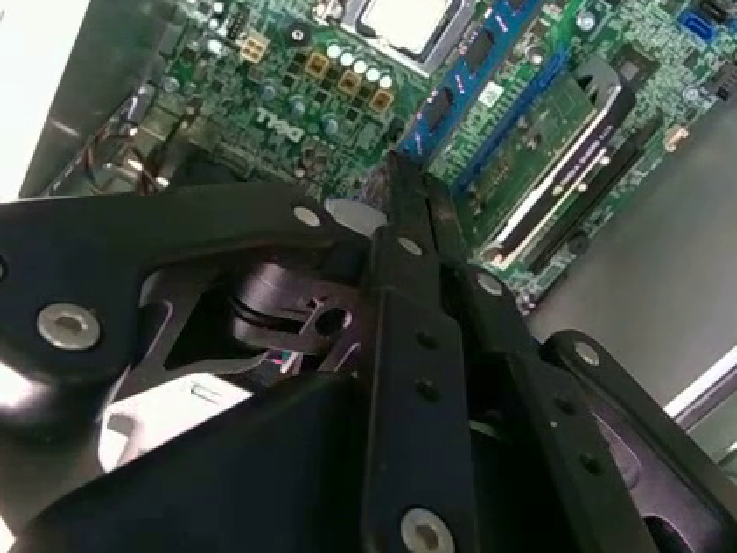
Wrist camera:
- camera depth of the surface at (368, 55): 33.3 cm
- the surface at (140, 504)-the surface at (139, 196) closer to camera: the surface at (140, 504)
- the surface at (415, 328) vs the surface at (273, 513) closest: the surface at (273, 513)
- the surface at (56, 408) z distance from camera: 6.9 cm
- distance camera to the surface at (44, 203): 8.5 cm
